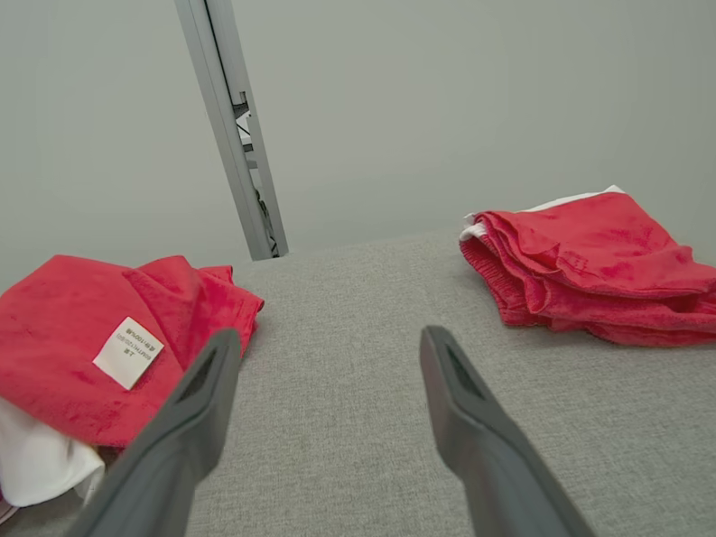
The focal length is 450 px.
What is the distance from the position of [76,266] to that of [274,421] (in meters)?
0.162

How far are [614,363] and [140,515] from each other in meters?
0.261

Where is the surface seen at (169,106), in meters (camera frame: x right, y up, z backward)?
(-0.277, 0.238, -0.632)

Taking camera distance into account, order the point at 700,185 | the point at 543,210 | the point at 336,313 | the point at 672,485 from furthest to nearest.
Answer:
the point at 700,185, the point at 543,210, the point at 336,313, the point at 672,485

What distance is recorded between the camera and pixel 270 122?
0.666 meters

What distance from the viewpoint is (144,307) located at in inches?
10.26

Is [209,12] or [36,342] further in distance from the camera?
[209,12]

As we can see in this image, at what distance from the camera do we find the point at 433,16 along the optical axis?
0.622 meters

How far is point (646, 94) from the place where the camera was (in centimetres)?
69.4

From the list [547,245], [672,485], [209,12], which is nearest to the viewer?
[672,485]

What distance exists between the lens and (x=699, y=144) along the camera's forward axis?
73.8cm

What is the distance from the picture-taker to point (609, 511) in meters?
0.182

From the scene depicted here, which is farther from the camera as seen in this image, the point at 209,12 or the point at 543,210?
the point at 209,12

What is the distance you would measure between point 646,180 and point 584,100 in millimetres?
183

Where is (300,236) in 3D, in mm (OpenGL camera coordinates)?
(-100, 54, -758)

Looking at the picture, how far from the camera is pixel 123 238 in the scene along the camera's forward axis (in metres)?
0.707

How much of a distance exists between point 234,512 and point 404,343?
5.49 inches

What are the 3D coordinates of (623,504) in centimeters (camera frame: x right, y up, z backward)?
(10.6, -9.5, -18.4)

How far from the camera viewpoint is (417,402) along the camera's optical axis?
24.3 cm

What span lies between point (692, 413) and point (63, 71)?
76.8 centimetres

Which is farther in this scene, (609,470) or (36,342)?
(36,342)

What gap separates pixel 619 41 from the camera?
0.656 meters

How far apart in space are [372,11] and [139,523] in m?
0.680
